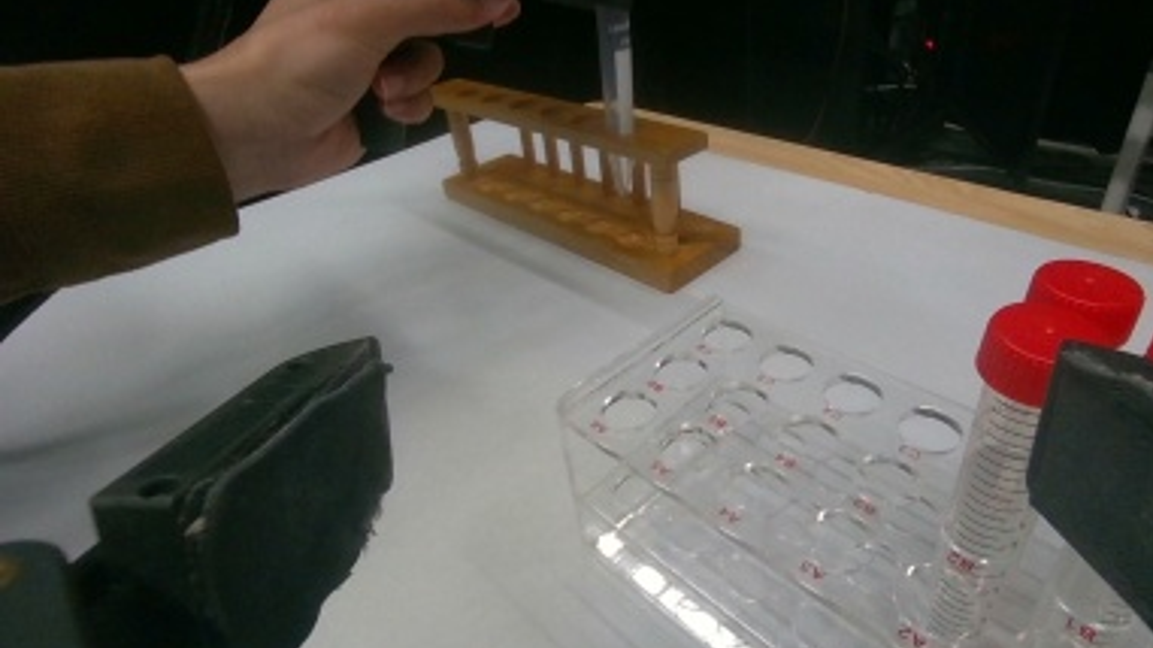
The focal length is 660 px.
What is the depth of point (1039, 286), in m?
0.139
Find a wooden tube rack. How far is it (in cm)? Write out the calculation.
Position in the image: (630, 228)
Edge pixels: (568, 246), (598, 110)
Size in pixels = √((598 - 568)² + (246 - 110)²) = 139 px
True size ≈ 8.8 cm
Depth = focal length × true size / size in pixels = 660 × 8.8 / 139 = 41.8 cm
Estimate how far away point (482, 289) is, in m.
0.403
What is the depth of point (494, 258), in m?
0.433
